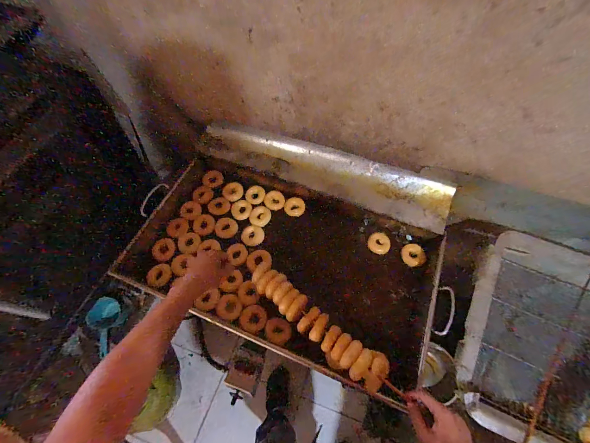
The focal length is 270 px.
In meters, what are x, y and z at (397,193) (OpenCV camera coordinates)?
(0.315, -0.088, 0.835)

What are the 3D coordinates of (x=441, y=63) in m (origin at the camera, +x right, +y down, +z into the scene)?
(0.285, -0.308, 0.531)

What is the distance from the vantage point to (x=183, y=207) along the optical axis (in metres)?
0.899

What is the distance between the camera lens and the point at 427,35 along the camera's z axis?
19.92 inches

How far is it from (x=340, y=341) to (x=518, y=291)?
0.564 m

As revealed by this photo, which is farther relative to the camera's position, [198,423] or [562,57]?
[198,423]

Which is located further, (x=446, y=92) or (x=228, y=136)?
(x=228, y=136)

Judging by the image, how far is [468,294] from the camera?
71.9cm

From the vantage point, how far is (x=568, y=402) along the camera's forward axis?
63.0cm

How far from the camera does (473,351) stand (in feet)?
2.194

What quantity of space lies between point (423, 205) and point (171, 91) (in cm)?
83.4

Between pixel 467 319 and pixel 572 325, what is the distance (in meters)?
0.274

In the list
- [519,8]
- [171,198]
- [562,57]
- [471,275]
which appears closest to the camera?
[519,8]

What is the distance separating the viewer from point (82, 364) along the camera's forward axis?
566 mm

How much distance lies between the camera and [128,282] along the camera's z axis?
0.737m

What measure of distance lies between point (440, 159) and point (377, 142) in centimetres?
17.4

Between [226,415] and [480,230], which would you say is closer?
[480,230]

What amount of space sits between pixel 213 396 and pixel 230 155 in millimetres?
1161

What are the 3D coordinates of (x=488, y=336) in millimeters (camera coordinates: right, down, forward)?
(542, 320, 760)

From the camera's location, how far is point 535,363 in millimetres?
698

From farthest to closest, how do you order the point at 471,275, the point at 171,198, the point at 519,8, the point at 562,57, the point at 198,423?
the point at 198,423 > the point at 171,198 > the point at 471,275 > the point at 562,57 > the point at 519,8

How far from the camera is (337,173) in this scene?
0.874m

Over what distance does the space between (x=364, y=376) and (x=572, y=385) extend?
1.684ft
